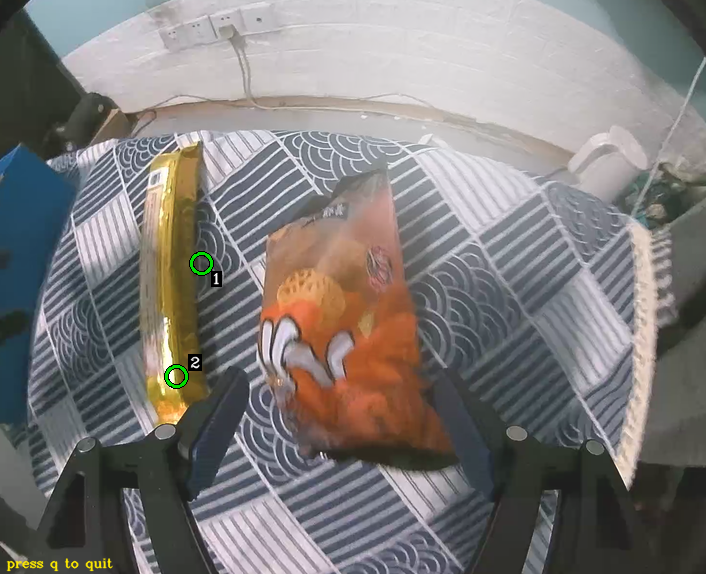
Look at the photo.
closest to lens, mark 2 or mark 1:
mark 2
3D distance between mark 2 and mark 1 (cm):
9.0
